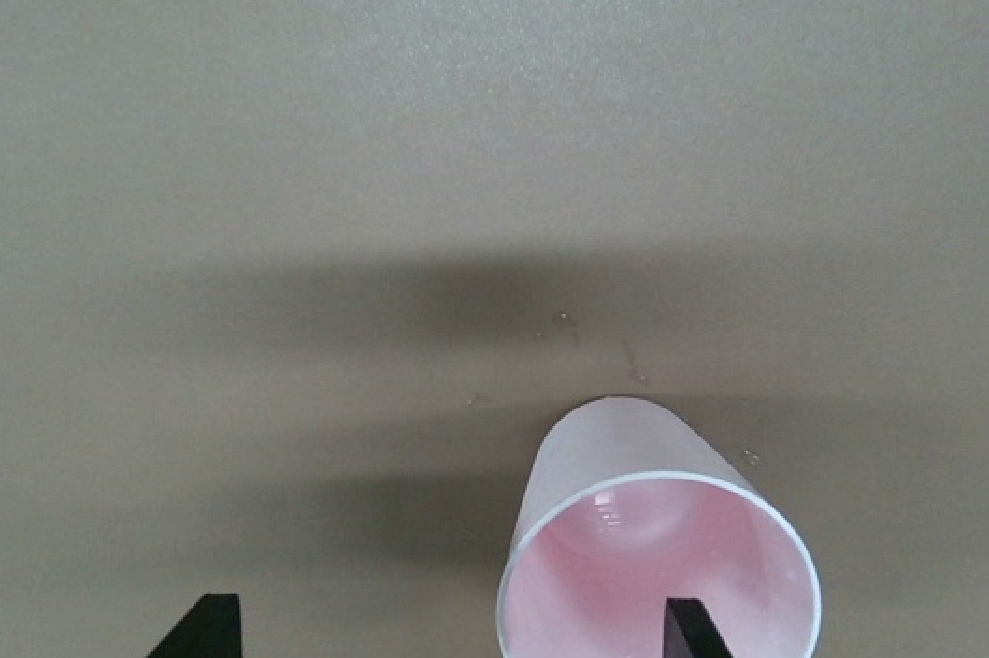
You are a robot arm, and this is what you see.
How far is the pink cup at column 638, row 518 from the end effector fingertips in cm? 9.7 cm.
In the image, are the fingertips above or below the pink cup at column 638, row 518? Below.
